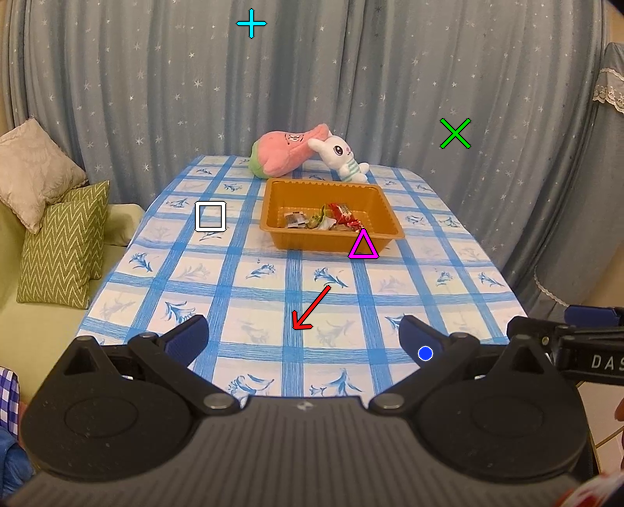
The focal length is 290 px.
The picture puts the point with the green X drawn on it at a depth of 95 centimetres.
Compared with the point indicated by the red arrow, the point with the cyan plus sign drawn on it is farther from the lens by 32 centimetres.
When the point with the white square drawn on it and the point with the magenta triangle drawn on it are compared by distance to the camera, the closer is the point with the magenta triangle drawn on it.
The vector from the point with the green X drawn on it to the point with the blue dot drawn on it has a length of 111 centimetres.
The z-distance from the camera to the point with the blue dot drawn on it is 10 centimetres.
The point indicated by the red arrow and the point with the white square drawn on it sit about 35 centimetres from each other.
